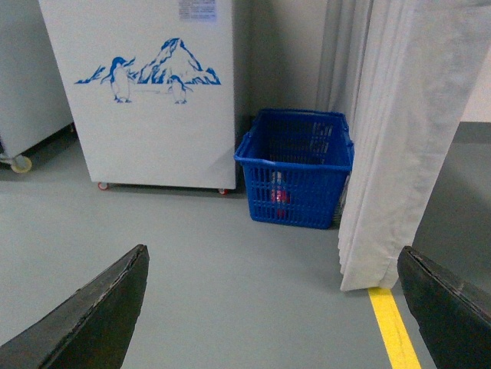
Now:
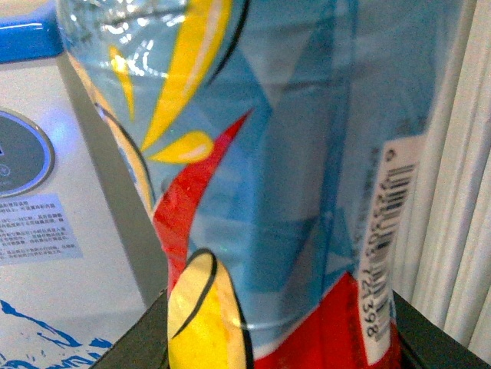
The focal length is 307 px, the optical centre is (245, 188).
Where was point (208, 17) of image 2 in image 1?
out of view
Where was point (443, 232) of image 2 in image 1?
out of view
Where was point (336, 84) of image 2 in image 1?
out of view
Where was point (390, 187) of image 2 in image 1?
out of view
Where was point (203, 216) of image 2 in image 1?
out of view
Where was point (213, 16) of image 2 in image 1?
out of view
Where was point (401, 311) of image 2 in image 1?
on the gripper
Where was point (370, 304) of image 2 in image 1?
moved
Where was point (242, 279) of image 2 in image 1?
out of view
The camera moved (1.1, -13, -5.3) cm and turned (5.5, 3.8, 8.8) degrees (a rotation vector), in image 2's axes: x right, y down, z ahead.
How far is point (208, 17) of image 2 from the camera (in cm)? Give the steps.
In image 1: out of view, so can't triangulate
Depth: about 5.1 cm
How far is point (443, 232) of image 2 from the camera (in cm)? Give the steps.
In image 1: out of view, so can't triangulate
Depth: about 41.4 cm
